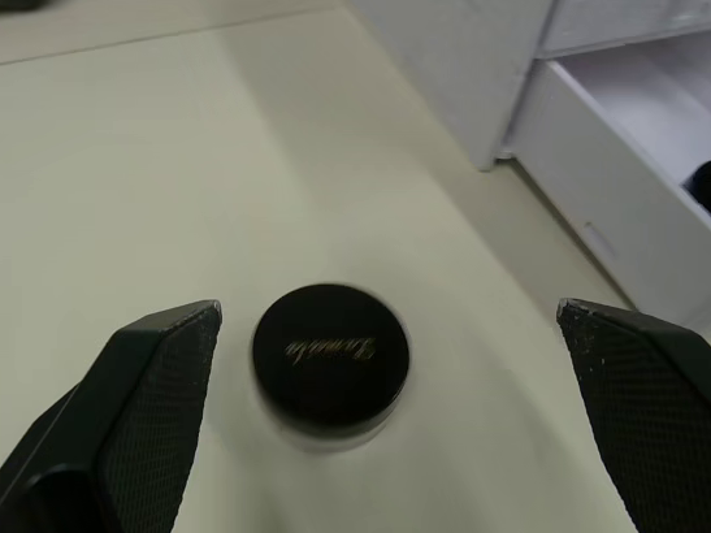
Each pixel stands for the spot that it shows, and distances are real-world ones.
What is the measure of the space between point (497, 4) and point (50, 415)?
0.214 m

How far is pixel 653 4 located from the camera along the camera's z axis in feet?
0.679

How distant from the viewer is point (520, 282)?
21.7 centimetres

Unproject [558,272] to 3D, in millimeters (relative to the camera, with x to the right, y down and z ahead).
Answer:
(87, 2, 222)

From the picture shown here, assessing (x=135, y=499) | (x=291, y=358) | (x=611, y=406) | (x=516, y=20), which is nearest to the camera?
(x=135, y=499)

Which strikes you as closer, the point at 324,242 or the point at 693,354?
the point at 693,354

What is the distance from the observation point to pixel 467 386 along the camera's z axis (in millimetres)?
184

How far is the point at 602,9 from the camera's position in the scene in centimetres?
19.7

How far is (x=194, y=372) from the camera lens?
87 mm

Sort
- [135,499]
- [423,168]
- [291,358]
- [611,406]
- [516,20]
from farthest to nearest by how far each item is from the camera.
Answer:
[423,168] → [516,20] → [291,358] → [611,406] → [135,499]

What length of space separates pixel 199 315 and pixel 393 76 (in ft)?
0.818

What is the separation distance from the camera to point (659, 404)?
72mm

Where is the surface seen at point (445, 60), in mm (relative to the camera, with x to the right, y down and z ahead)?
(44, -102, 254)

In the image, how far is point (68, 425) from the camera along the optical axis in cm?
6.0

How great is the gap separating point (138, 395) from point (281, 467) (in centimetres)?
11.2

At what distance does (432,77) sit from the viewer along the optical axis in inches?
10.68

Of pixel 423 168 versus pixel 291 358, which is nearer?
pixel 291 358

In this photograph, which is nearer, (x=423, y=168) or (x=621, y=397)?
(x=621, y=397)

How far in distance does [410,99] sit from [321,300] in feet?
0.533

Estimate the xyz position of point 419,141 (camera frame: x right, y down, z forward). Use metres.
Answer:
(0.033, -0.066, 0.270)

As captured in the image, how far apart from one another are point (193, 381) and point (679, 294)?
0.179m

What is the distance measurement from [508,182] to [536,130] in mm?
32

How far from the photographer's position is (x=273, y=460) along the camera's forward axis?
166 mm
